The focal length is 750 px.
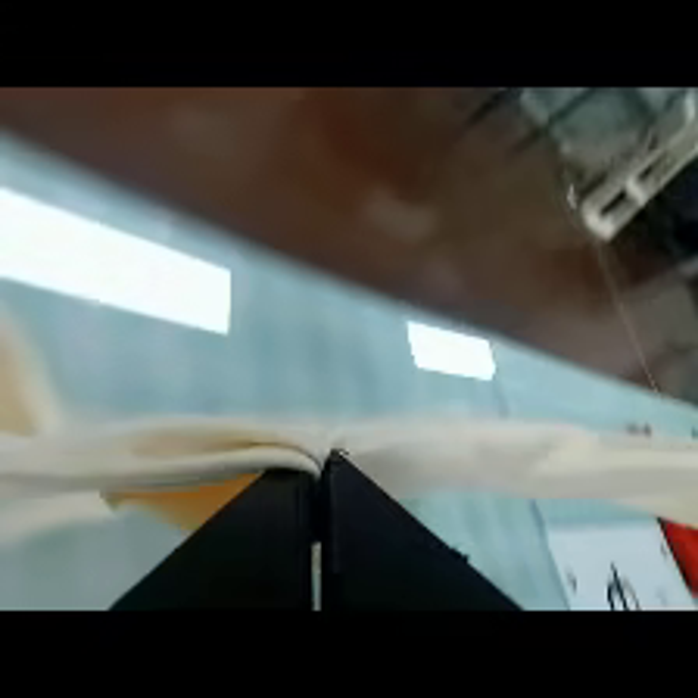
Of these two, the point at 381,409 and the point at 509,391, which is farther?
the point at 509,391

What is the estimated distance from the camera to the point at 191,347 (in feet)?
1.945

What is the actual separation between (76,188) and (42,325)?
0.124m

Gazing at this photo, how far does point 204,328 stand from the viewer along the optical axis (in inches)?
24.10

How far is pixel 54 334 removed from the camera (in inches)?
19.70

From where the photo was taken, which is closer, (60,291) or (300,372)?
(60,291)

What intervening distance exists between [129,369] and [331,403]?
0.720 feet

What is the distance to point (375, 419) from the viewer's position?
0.742 meters

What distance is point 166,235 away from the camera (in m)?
0.614

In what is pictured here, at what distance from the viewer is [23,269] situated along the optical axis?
1.644 ft

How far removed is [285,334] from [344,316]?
10.5 cm

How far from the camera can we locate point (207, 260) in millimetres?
645

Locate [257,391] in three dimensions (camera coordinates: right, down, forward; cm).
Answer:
(-5.7, 2.5, 63.2)

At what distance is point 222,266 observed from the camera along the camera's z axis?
657 millimetres

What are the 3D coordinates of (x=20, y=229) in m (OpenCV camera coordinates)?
(-0.207, -0.090, 0.509)

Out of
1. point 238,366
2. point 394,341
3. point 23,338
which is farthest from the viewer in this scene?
point 394,341

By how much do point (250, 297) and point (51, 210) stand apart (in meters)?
0.193

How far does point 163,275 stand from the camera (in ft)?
1.970

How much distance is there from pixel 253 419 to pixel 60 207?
0.720ft

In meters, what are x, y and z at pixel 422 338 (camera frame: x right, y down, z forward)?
(0.113, -0.027, 0.876)

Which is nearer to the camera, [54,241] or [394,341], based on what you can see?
[54,241]

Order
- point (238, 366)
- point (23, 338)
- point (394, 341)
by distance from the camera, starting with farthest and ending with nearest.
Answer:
1. point (394, 341)
2. point (238, 366)
3. point (23, 338)
